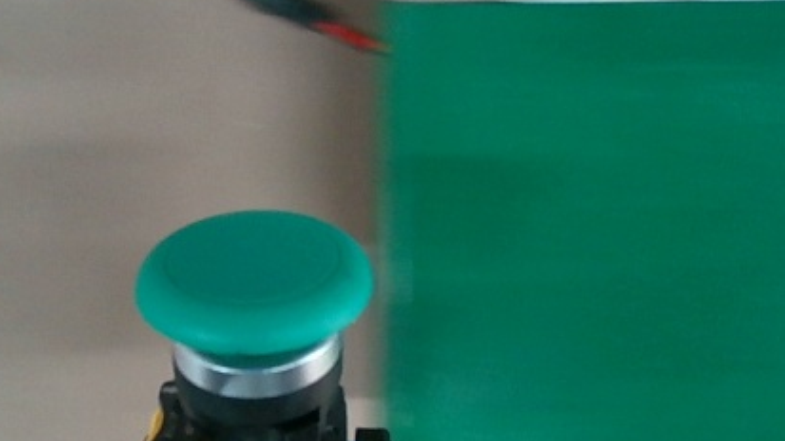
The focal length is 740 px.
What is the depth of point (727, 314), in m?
0.21
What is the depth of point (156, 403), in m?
0.30
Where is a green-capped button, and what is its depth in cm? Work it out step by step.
Position in the image: (255, 280)
Edges: (137, 284), (371, 284)
Span in pixels = 371 − 137 = 234 px
Actual span ≈ 3.9 cm
Distance from the camera = focal length × actual span / span in pixels = 740 × 3.9 / 234 = 12.3 cm
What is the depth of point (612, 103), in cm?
18.8
